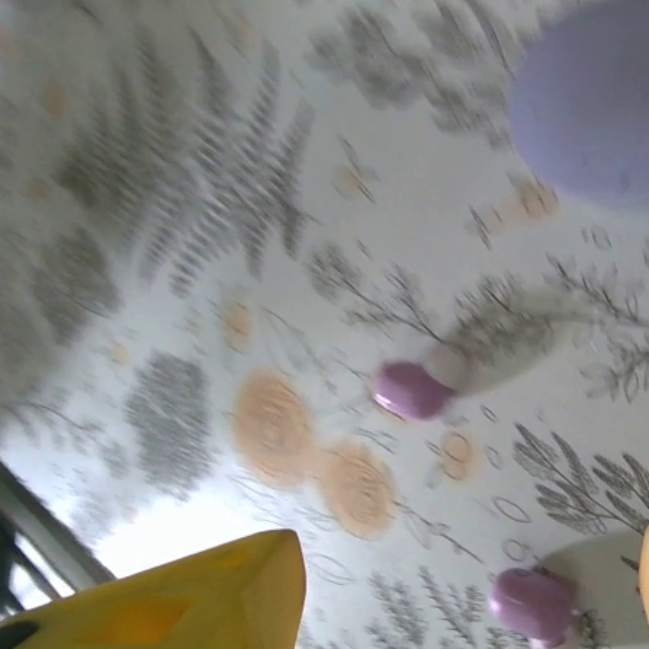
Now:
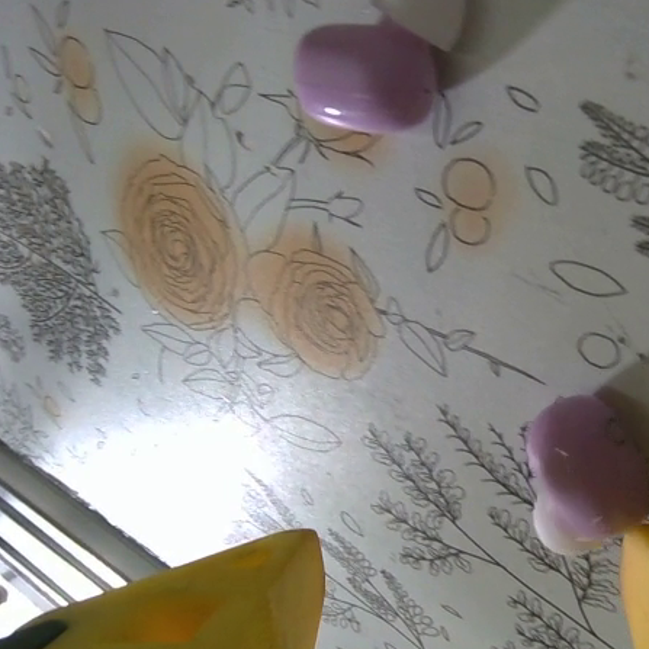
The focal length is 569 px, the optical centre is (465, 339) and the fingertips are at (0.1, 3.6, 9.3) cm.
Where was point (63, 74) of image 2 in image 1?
[226, 320]
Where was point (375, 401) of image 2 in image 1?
[381, 557]
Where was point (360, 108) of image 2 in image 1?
[403, 404]
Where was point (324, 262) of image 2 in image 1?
[367, 467]
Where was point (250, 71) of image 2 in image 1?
[348, 357]
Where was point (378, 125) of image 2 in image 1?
[414, 416]
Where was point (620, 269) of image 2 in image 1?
[528, 509]
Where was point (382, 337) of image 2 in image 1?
[394, 518]
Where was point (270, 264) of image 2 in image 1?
[333, 460]
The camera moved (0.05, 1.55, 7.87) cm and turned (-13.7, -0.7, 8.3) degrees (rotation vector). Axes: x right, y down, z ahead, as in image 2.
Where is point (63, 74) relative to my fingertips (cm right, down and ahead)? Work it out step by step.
Same point in image 1: (226, 320)
Lens distortion: small
With the camera's turn undone = (226, 320) rotated by (13.7, 0.7, -8.3) degrees = (217, 217)
Parallax in x = 217 - 63 = 154 px
Pixels from centre = 217 - 465 = -248 px
Depth = (focal length * move right - pixels from centre * move ahead) / parallax = (569 * 0.05 - (-248) * 7.87) / 154 = (28.45 - (-1951.76)) / 154 = 1980.21 / 154 = 12.9 cm
Right of the camera: about -9.3 cm
Down from the camera: about -6.1 cm
Offset = (right, down, depth) - fingertips = (-9.3, -6.1, 12.9) - (0.1, 3.6, 9.3) = (-9.4, -9.7, 3.6) cm
Between the fingers? no
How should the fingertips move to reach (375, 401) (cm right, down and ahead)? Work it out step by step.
Same point in image 1: (381, 557)
Lens distortion: small
With the camera's turn undone = (381, 557) rotated by (13.7, 0.7, -8.3) degrees = (414, 420)
Parallax in x = 414 - 375 = 39 px
Pixels from centre = 414 - 465 = -51 px
Depth = (focal length * move right - pixels from centre * move ahead) / parallax = (569 * 0.05 - (-51) * 7.87) / 39 = (28.45 - (-401.37)) / 39 = 429.82 / 39 = 11.0 cm
Right of the camera = (x - centre x) * depth / focal length = (375 - 465) * 11.0 / 569 = -1.7 cm
Down from the camera = (y - centre y) * depth / focal length = (401 - 339) * 11.0 / 569 = 1.2 cm
Offset = (right, down, depth) - fingertips = (-1.7, 1.2, 11.0) - (0.1, 3.6, 9.3) = (-1.8, -2.4, 1.7) cm
Between the fingers? no
